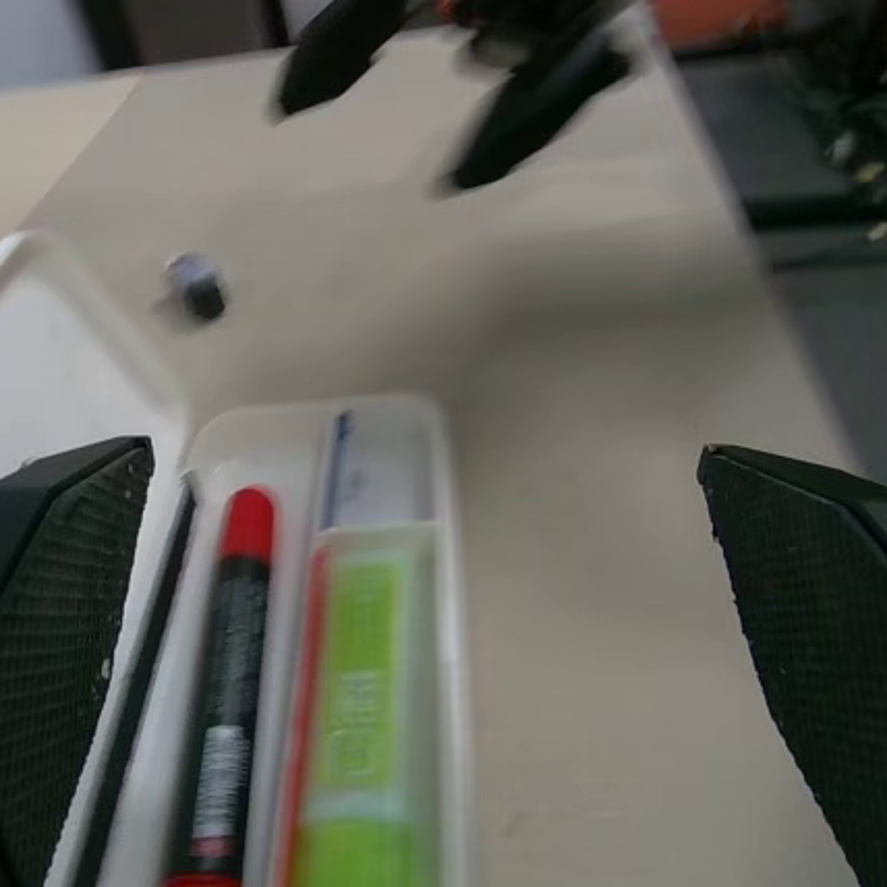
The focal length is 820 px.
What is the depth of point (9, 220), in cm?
48.2
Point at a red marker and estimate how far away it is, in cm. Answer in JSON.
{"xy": [206, 859], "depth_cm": 17.0}
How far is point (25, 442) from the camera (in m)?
0.21
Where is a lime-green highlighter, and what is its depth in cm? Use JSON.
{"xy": [363, 854], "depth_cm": 16.6}
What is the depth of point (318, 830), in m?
0.17
